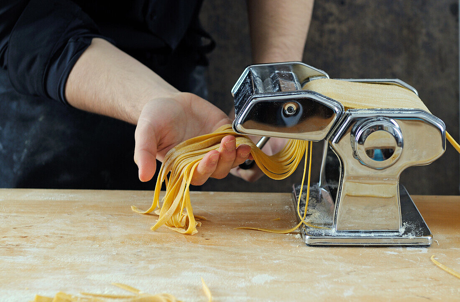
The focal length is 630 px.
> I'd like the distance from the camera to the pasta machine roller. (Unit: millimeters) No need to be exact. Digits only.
593
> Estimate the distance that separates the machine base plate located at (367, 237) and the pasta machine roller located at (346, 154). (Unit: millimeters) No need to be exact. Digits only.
84
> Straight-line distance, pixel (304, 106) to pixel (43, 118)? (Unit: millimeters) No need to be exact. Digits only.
461
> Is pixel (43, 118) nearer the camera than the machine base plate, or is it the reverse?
machine base plate
